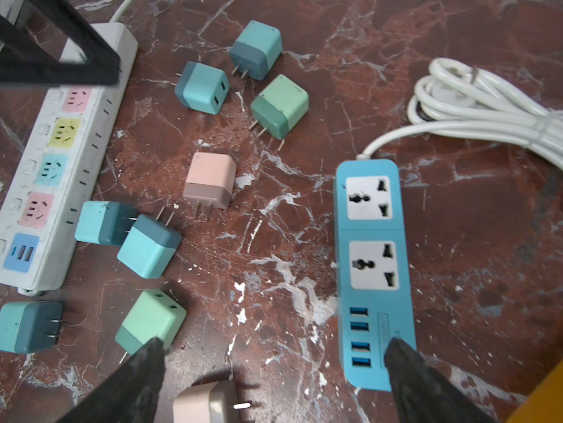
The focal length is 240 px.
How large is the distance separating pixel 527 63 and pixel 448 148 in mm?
111

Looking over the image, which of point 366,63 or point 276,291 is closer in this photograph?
point 276,291

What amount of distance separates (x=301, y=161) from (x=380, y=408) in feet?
0.68

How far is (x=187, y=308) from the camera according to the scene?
0.23 m

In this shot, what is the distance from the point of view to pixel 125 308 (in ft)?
0.76

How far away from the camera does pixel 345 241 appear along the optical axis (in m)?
0.19

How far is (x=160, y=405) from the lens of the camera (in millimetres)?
208

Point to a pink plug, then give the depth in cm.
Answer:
(205,402), 17.9 cm

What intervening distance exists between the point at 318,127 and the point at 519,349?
23.7cm

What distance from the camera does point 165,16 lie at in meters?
0.32

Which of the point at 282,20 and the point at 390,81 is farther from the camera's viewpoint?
the point at 282,20

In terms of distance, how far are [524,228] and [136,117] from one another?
40.8 cm

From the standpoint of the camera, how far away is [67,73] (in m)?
0.10

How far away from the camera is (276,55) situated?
0.891 ft

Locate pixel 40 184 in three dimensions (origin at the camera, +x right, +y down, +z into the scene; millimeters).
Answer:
(-260, -27, 246)

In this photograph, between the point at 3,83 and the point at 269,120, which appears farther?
the point at 269,120

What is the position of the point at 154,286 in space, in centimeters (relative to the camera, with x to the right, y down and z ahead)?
(-12.8, 7.0, 23.5)

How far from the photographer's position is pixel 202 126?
272 mm

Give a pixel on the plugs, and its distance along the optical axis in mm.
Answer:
[150,245], 216 mm
